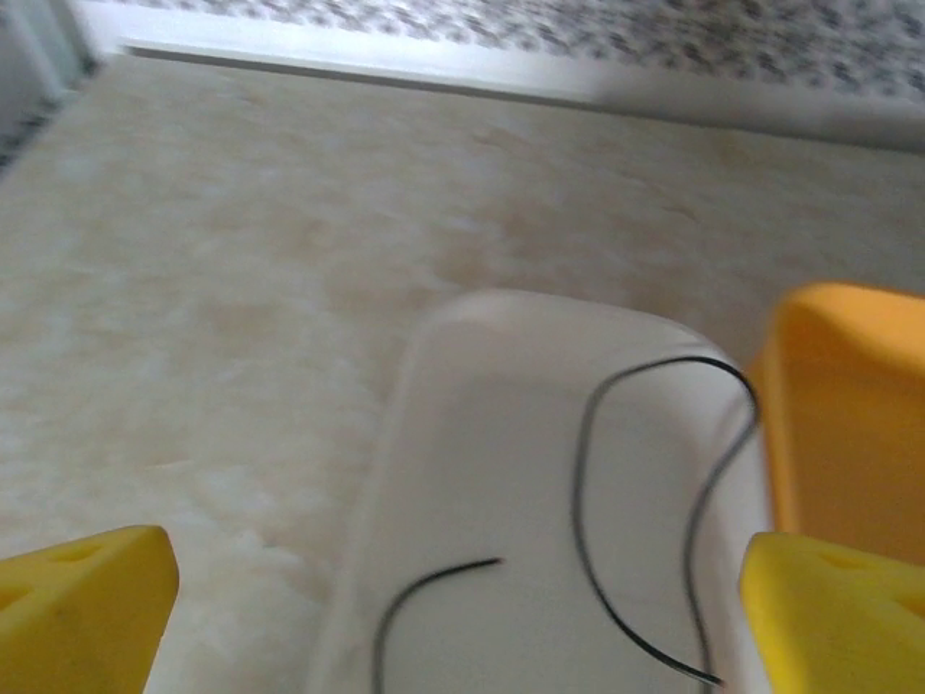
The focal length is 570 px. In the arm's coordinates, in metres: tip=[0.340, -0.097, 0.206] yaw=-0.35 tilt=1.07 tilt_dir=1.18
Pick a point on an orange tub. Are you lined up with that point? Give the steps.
Orange tub: at (853, 420)
Going straight down, the gripper lands at: (422, 677)
Offset right in the picture: about 0.246 m
Offset up in the picture: about 0.133 m
Picture right, in the arm's axes = (cos(yaw), sin(yaw)) = (cos(-0.35), sin(-0.35)) = (0.939, -0.343)
Picture up, in the arm's axes = (-sin(yaw), cos(yaw)) = (0.343, 0.939)
Move = offset right * picture right + offset up * picture up = 0.246 * (0.939, -0.343) + 0.133 * (0.343, 0.939) = (0.277, 0.041) m
Goal = tip + move = (0.340, -0.097) + (0.277, 0.041) = (0.617, -0.056) m
Distance to move = sqrt(0.277^2 + 0.041^2) = 0.280 m
Lined up (within 0.02 m)? 0.280 >= 0.02, so no
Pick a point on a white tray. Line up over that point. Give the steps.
White tray: at (477, 435)
Going straight down, the gripper lands at: (422, 677)
Offset right in the picture: about 0.025 m
Offset up in the picture: about 0.117 m
Picture right, in the arm's axes = (cos(yaw), sin(yaw)) = (cos(-0.35), sin(-0.35)) = (0.939, -0.343)
Picture up, in the arm's axes = (-sin(yaw), cos(yaw)) = (0.343, 0.939)
Move = offset right * picture right + offset up * picture up = 0.025 * (0.939, -0.343) + 0.117 * (0.343, 0.939) = (0.064, 0.101) m
Goal = tip + move = (0.340, -0.097) + (0.064, 0.101) = (0.404, 0.004) m
Distance to move = sqrt(0.064^2 + 0.101^2) = 0.120 m
Already lined up (within 0.02 m)? 0.120 >= 0.02, so no
